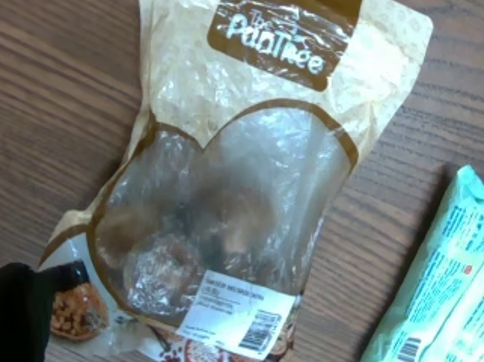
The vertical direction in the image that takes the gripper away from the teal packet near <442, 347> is up.
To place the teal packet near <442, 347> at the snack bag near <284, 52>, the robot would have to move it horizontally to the left in the image.
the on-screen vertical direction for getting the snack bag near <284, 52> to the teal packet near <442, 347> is down
